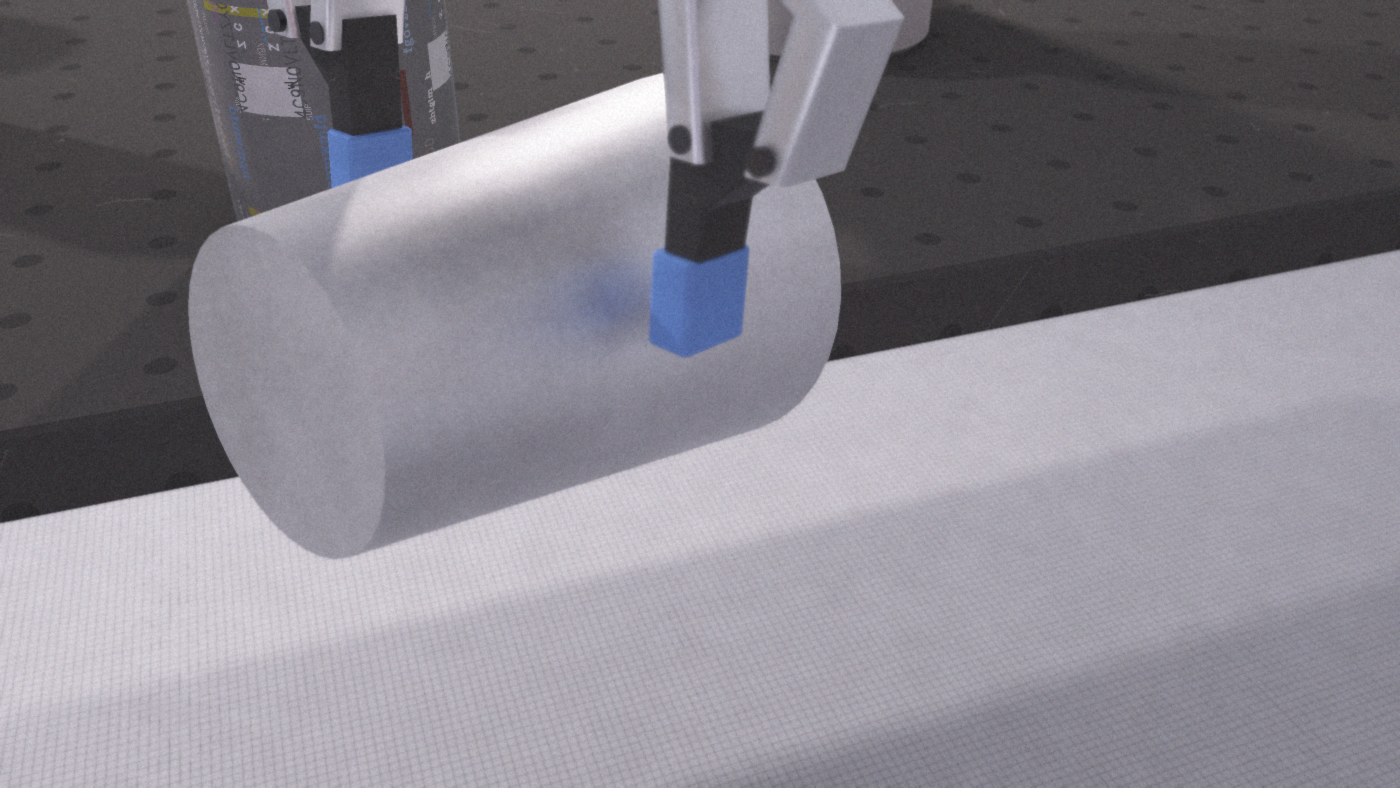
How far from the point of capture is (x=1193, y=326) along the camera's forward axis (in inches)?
84.99

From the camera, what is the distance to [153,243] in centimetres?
40.7

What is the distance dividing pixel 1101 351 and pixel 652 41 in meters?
1.65

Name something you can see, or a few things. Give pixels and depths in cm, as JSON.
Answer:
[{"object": "cup", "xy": [489, 328], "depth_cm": 18.7}]

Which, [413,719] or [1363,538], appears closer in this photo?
[413,719]

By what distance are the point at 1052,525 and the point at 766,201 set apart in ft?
5.09

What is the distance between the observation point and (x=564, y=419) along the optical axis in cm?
20.1

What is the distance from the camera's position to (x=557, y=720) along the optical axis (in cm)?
137.5

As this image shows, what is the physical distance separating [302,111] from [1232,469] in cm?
172.7

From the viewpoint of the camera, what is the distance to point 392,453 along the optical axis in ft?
0.59

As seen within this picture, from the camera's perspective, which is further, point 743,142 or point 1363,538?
point 1363,538

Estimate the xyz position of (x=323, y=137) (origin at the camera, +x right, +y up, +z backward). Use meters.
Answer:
(-0.119, 0.081, -0.369)

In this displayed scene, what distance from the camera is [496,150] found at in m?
0.21

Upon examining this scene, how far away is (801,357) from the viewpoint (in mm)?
241

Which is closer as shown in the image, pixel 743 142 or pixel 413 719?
pixel 743 142

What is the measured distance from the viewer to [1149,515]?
170.3cm

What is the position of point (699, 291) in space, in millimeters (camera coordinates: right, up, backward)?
(0, 16, -188)

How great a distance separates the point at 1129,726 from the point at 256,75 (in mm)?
1300
